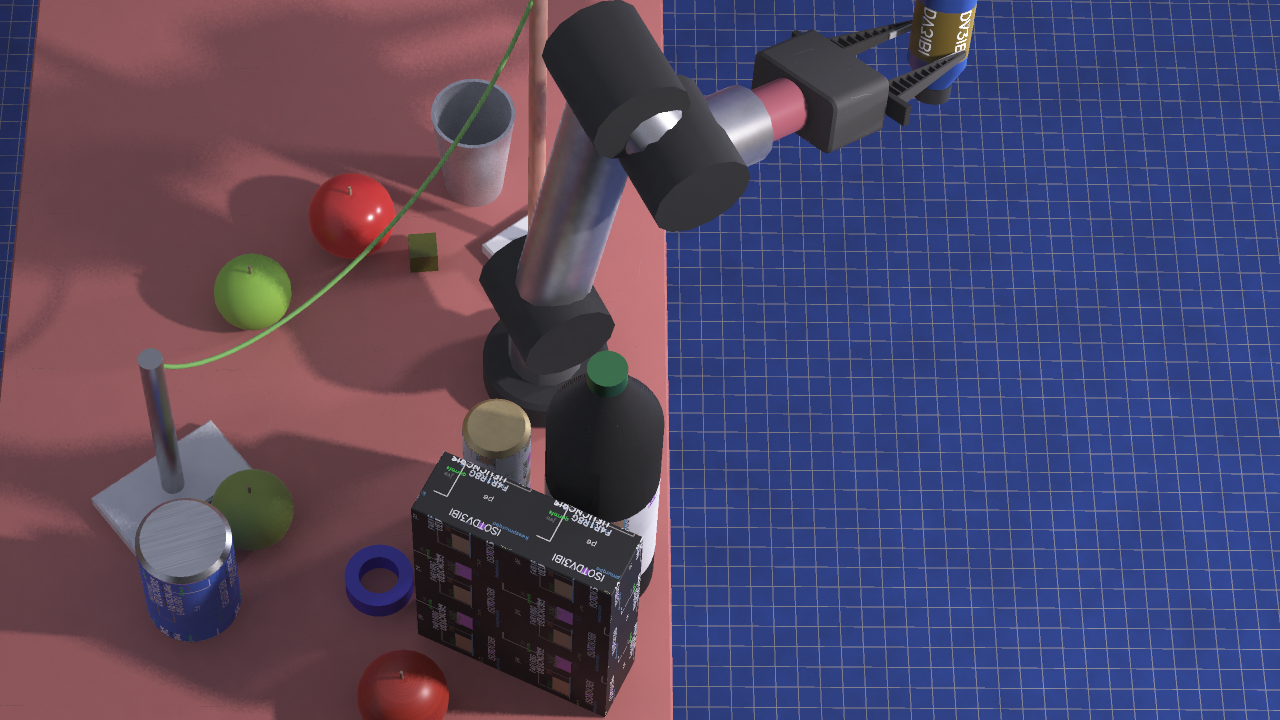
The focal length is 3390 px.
Q: Which is more close to camera, the block at (x=423, y=252) or the spot at (x=603, y=372)?
A: The spot at (x=603, y=372).
Q: Which is more close to camera, the box at (x=526, y=583) or the spot at (x=804, y=197)?
A: The box at (x=526, y=583).
Q: The can at (x=188, y=569) — depth?
A: 2.57 metres.
Q: What's nearer the camera in this picture, the spot at (x=376, y=599) or the spot at (x=1191, y=430)?
A: The spot at (x=376, y=599).
Q: Where along the depth axis is the spot at (x=384, y=566), counting from the camera?
A: 2.70 metres.
Q: What's the camera depth reading for the spot at (x=64, y=84)?
A: 2.93 metres.
Q: Camera-to-spot at (x=367, y=242) range?
A: 2.81 metres.
